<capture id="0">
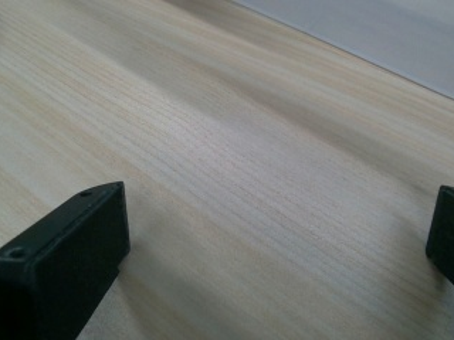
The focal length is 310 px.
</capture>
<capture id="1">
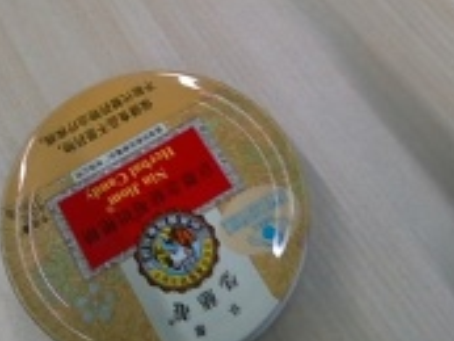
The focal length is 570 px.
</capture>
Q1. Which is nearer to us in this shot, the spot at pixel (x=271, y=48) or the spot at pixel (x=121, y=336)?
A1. The spot at pixel (x=121, y=336).

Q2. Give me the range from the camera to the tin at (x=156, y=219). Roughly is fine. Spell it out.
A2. Thirteen centimetres.

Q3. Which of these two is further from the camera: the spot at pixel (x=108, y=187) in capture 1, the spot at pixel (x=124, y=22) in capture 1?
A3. The spot at pixel (x=124, y=22) in capture 1.

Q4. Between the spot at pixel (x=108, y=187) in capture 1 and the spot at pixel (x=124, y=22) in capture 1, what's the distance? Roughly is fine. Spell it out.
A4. Seven centimetres.

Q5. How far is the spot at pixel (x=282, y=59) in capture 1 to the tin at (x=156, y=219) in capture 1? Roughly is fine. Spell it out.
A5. Seven centimetres.

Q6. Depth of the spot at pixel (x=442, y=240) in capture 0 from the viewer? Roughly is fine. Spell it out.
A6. Seven centimetres.

